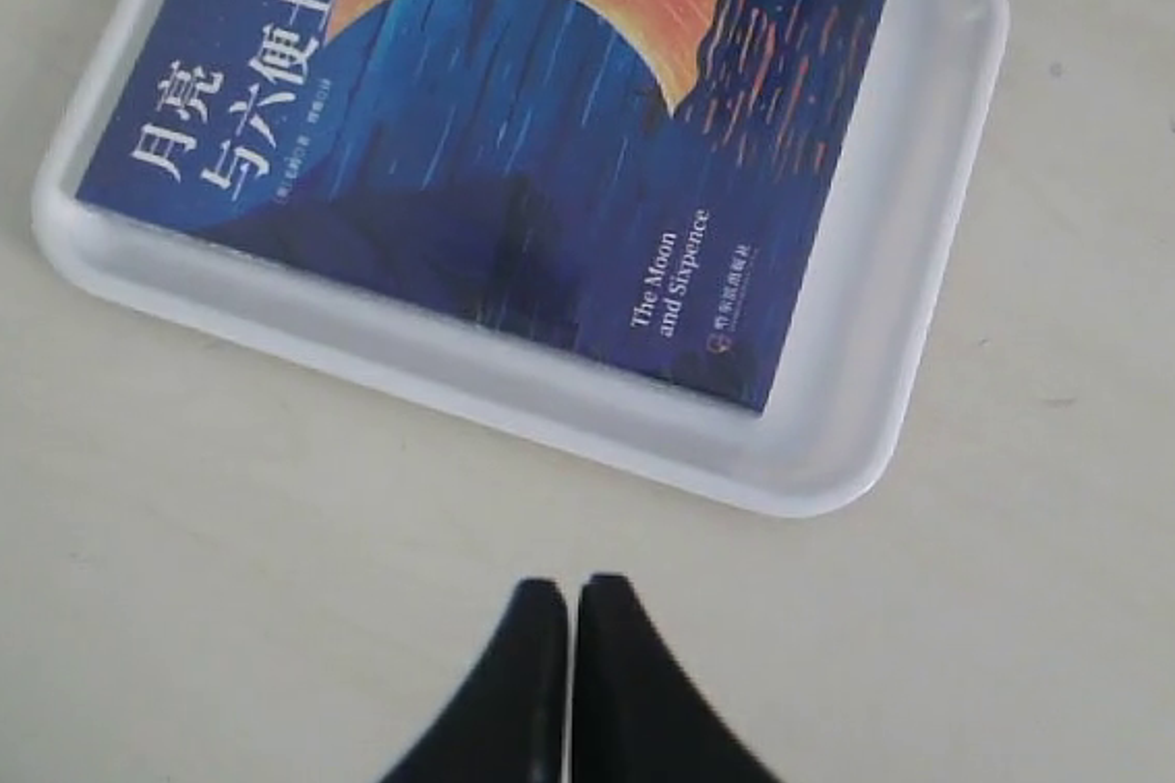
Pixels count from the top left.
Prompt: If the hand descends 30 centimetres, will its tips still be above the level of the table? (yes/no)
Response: No

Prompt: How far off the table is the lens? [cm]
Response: 29.4

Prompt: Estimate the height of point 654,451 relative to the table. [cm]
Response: 0.0

